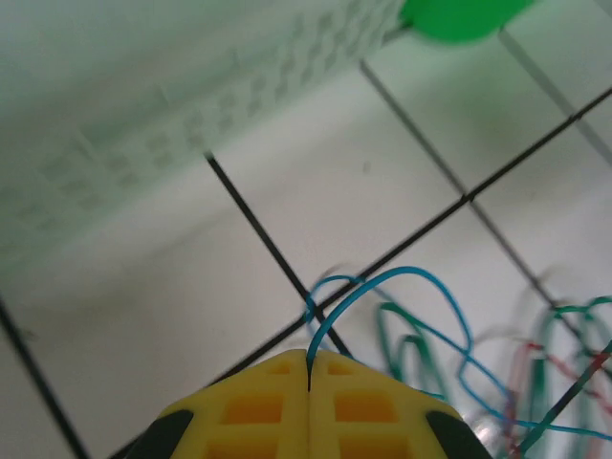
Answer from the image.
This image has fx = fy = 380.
Of pixel column 407, row 334 and pixel column 292, row 426, the camera is closer to pixel column 292, row 426.
Measured point to point, pixel column 273, row 222 and pixel column 487, row 362 are 0.116 meters apart.
Along the camera's viewing axis, pixel column 273, row 222 is 0.171 meters out.
Between pixel column 475, row 190 and pixel column 374, row 334, the object deeper in the scene is pixel column 475, row 190.
Between pixel column 487, row 362 and pixel column 539, row 198, the object deeper in the scene is pixel column 539, row 198.
